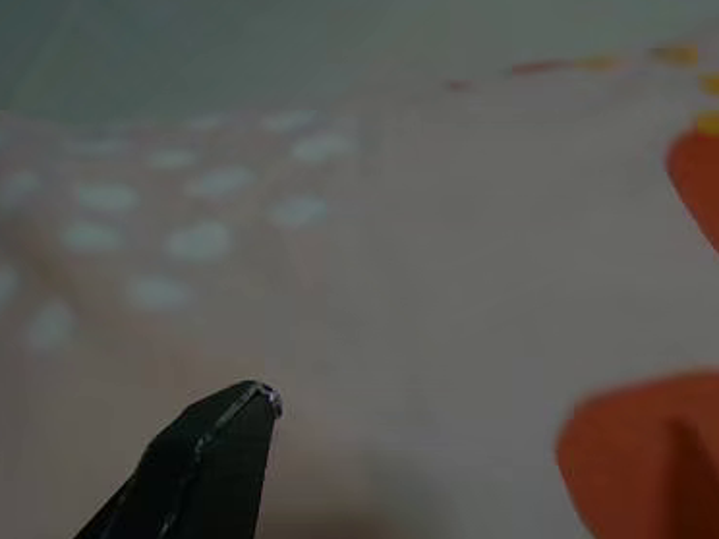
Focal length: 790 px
(1) Give the depth of point column 656, row 437 relative to the camera. (in cm) Answer in JSON.
Solution: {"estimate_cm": 12.9}
(2) I need to know if point column 138, row 226 is closer than 9 cm to the camera. Answer in JSON.
Solution: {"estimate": false}
(3) From this vantage point, how far off is point column 629, row 520? (in cm) Answer in JSON.
Solution: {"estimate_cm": 12.1}
